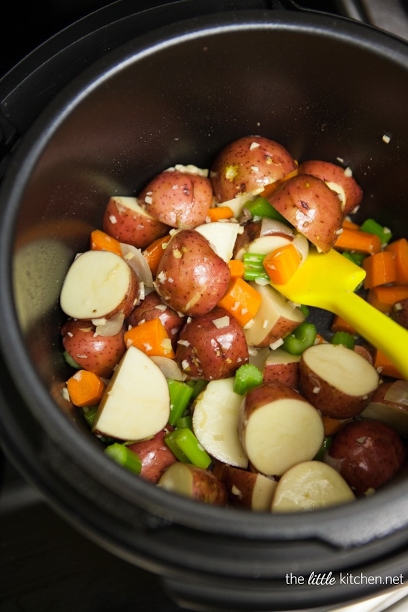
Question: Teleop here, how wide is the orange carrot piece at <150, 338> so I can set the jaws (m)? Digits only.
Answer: 0.021

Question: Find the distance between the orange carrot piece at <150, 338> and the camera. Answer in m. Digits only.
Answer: 0.470

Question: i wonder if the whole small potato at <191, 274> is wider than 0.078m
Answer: No

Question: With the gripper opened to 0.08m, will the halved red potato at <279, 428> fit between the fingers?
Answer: Yes

